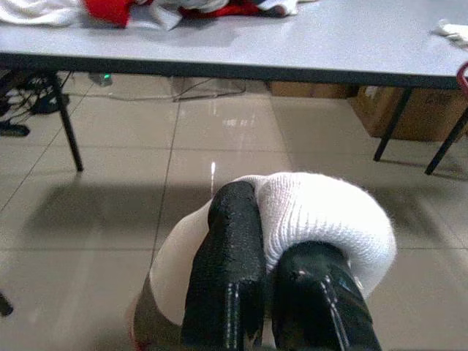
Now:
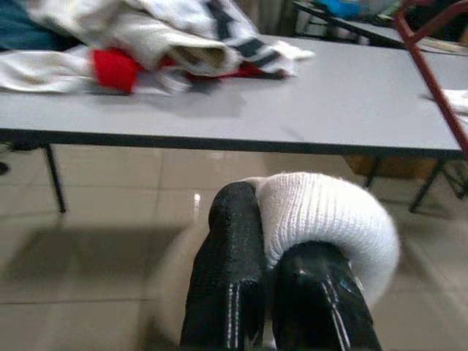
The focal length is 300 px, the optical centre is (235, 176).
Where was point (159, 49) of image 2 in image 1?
out of view
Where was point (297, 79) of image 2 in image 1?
[298, 17]
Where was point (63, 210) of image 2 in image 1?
[80, 169]
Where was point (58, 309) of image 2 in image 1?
[78, 256]
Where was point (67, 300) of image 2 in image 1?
[86, 248]
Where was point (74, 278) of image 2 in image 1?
[92, 230]
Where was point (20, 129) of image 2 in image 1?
[15, 53]
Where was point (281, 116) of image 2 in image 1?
[274, 47]
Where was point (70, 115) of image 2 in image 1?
[64, 44]
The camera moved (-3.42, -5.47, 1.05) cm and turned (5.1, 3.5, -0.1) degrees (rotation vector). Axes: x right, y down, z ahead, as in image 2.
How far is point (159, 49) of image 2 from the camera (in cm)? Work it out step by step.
Match in image 1: out of view, so can't triangulate
Estimated depth ≈ 35.5 cm
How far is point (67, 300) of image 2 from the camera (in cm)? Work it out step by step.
Match in image 1: (86, 248)
Lens distortion: small
With the camera's turn undone = (86, 248) rotated by (-5.1, -3.5, 0.1) degrees = (58, 280)
Disparity in y = 280 − 300 = -20 px
Pixels from centre = 280 − 176 = 104 px
Depth = (focal length × move down − pixels from centre × move ahead) / disparity = (300 × (-5.47) − 104 × 1.05) / (-20) = (-1641 − 109.2) / (-20) = -1750.2 / (-20) = 87.5 cm
